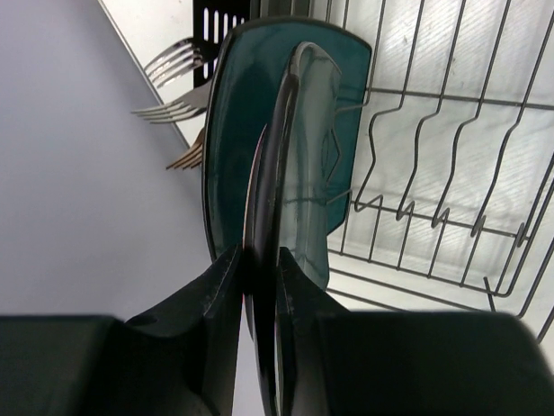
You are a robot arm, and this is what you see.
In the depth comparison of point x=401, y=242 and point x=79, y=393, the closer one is point x=79, y=393.
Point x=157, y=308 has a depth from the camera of 3.2 in.
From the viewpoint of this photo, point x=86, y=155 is 13.9 in away.
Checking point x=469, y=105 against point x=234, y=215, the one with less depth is point x=234, y=215.
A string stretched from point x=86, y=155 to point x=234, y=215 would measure 9.0 in.
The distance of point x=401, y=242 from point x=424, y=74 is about 6.5 in.
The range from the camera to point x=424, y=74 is 12.3 in.
